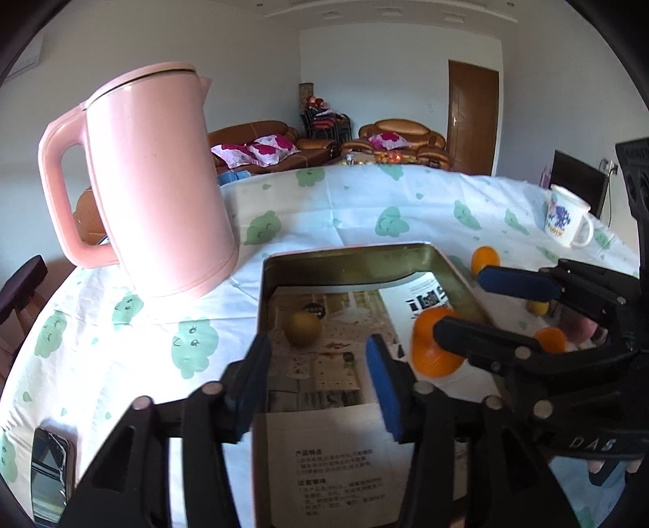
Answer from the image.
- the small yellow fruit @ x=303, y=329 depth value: 17cm.
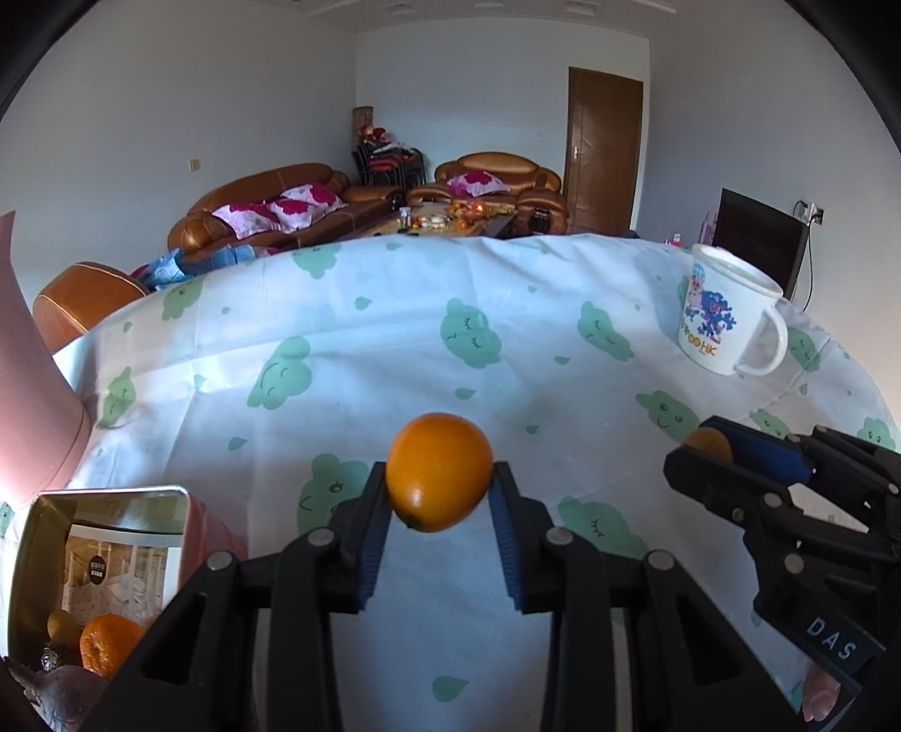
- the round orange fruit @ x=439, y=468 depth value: 10cm.
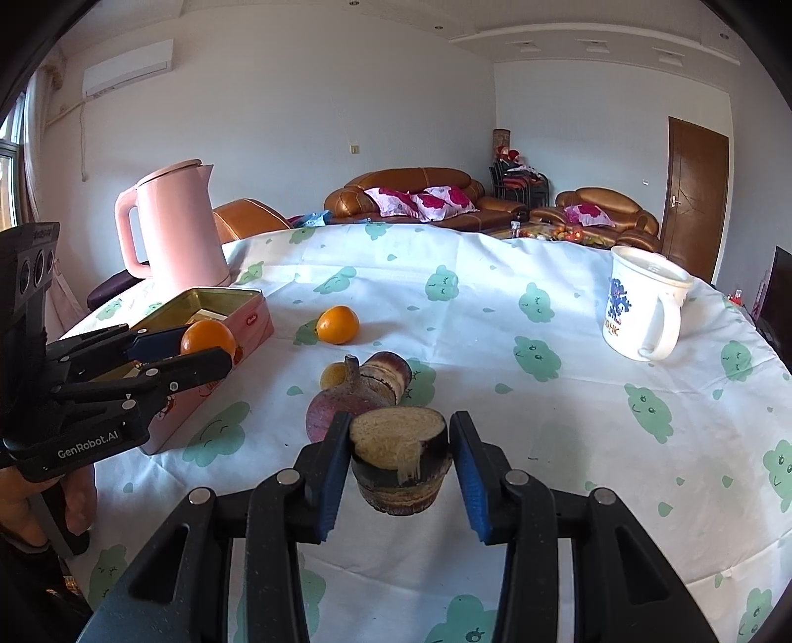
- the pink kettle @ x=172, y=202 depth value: 32cm.
